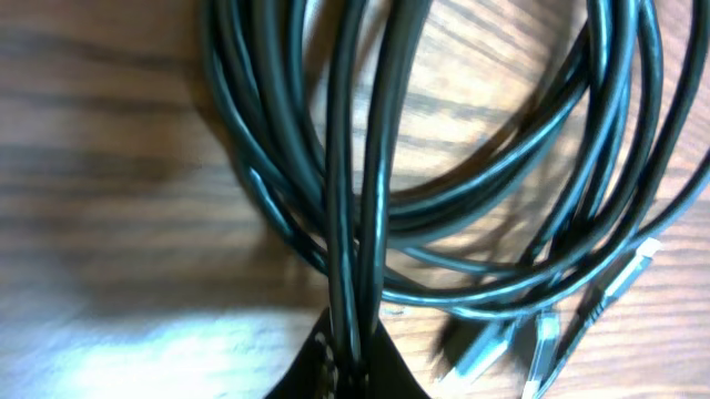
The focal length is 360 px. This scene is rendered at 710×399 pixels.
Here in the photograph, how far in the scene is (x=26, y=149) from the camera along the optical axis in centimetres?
6.2

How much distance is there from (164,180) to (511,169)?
8.7cm

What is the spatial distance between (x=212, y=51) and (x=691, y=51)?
0.407 ft

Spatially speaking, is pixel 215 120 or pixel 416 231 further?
pixel 416 231

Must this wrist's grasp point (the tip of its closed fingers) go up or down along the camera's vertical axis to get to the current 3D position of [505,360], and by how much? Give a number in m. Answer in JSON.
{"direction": "down", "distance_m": 0.030}

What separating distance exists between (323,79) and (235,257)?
45 mm

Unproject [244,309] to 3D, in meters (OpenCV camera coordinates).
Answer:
(-0.028, 0.027, 0.090)

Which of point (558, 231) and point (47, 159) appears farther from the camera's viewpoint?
point (558, 231)

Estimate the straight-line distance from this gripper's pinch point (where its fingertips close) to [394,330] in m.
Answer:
0.023

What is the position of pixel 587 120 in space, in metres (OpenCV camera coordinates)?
(0.062, -0.022, 0.097)

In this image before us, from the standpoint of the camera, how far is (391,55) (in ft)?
0.230

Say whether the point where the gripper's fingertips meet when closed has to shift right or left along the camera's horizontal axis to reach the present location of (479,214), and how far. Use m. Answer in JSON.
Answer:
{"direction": "right", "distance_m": 0.035}

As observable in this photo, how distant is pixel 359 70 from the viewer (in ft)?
0.262

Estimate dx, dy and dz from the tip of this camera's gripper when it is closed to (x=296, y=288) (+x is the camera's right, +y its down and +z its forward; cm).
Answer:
(-1.4, -1.1, -0.2)

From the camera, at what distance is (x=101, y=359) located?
7.9cm

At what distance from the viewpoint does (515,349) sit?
14.1 cm

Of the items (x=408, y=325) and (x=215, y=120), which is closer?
(x=215, y=120)

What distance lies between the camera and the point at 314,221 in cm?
7.9

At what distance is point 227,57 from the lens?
6.6 centimetres

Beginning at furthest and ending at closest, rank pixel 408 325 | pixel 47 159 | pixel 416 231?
pixel 408 325 → pixel 416 231 → pixel 47 159

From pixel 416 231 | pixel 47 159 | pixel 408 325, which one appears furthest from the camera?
pixel 408 325

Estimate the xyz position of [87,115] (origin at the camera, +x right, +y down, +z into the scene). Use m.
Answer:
(-0.048, -0.015, 0.064)

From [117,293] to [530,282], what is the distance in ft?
0.337

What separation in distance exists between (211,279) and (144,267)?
14 millimetres

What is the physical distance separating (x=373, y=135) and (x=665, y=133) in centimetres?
9.0

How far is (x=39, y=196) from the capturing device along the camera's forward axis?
0.065 meters

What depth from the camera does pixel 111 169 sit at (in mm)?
68
